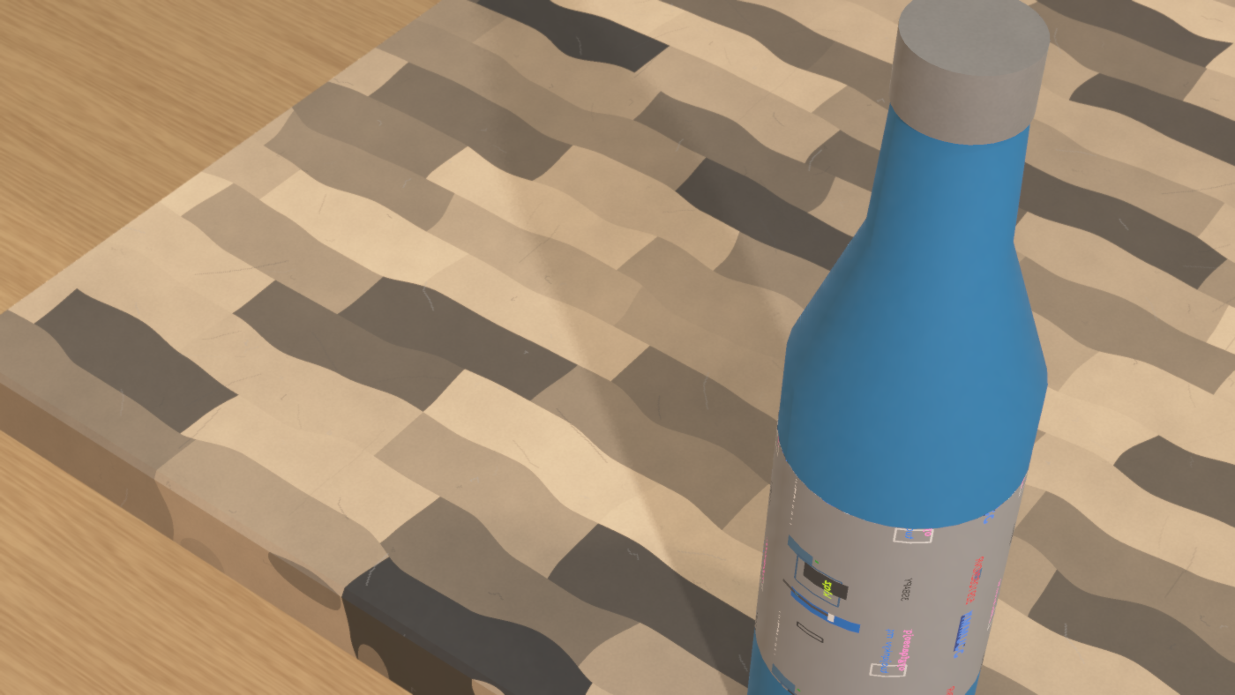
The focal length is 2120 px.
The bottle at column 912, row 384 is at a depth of 18.0 inches.
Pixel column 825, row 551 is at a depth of 19.5 inches.
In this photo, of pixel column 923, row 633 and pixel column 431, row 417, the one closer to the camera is pixel column 923, row 633.
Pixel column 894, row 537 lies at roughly 19.0 inches from the camera.
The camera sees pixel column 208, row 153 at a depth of 68.5 inches.
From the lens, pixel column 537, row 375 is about 26.6 inches away.
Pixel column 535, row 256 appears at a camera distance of 28.2 inches.
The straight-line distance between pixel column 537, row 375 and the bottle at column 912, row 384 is 9.3 inches.
